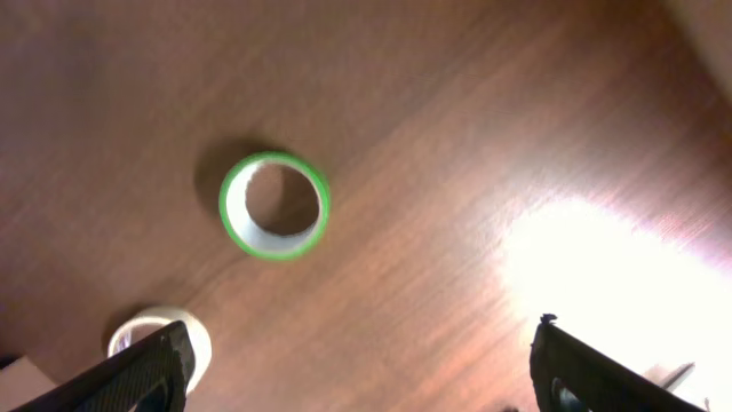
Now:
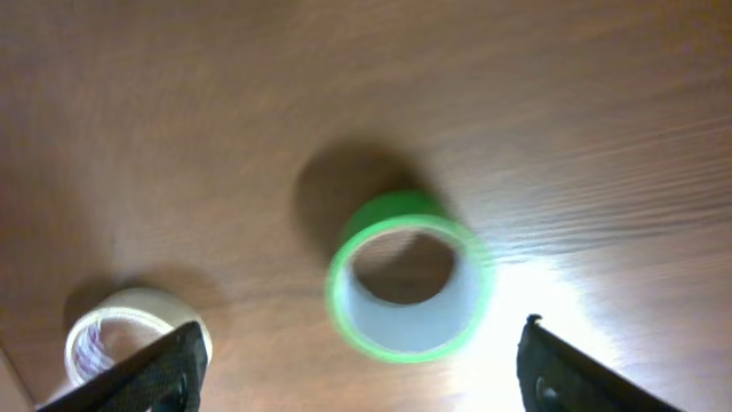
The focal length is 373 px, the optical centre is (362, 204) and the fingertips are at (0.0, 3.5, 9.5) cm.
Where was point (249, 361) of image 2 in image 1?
[234, 324]
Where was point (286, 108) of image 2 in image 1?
[163, 147]
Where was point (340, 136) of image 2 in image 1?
[204, 146]
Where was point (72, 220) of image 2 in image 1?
[80, 287]
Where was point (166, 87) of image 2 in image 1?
[93, 173]
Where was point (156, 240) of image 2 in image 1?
[134, 272]
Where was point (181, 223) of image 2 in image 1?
[143, 253]
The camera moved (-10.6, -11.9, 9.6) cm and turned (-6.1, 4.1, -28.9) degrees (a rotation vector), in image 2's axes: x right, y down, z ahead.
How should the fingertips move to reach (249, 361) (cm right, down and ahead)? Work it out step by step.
Match in image 1: (234, 324)
Lens distortion: small
Corrected for the turn = (234, 324) rotated by (6.1, -4.1, 28.9) degrees = (174, 203)
Shift in y = 203 - 361 = -158 px
Pixels from centre = 203 - 204 = -1 px
Depth = (focal length × move down - pixels from centre × move ahead) / shift = (373 × (-11.9) - (-1) × 9.6) / (-158) = (-4438.7 - (-9.6)) / (-158) = -4429.1 / (-158) = 28.0 cm
Right of the camera = (x - centre x) × depth / focal length = (249 - 362) × 28.0 / 373 = -8.5 cm
Down from the camera = (y - centre y) × depth / focal length = (361 - 204) × 28.0 / 373 = 11.8 cm
From the fingertips = (right, down, depth) - fingertips = (-8.5, 11.8, 28.0) - (0.0, 3.5, 9.5) = (-8.5, 8.3, 18.5) cm
Would closing now pinch that exact spot? no
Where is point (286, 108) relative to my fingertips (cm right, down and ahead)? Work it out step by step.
Match in image 1: (163, 147)
Lens distortion: small
Corrected for the turn = (163, 147) rotated by (6.1, -4.1, 28.9) degrees = (188, 0)
Shift in y = 0 - 108 = -108 px
Pixels from centre = 0 - 204 = -204 px
Depth = (focal length × move down - pixels from centre × move ahead) / shift = (373 × (-11.9) - (-204) × 9.6) / (-108) = (-4438.7 - (-1958.4)) / (-108) = -2480.3 / (-108) = 23.0 cm
Right of the camera = (x - centre x) × depth / focal length = (286 - 362) × 23.0 / 373 = -4.7 cm
Down from the camera = (y - centre y) × depth / focal length = (108 - 204) × 23.0 / 373 = -5.9 cm
From the fingertips = (right, down, depth) - fingertips = (-4.7, -5.9, 23.0) - (0.0, 3.5, 9.5) = (-4.7, -9.4, 13.5) cm
Would closing now pinch that exact spot? no
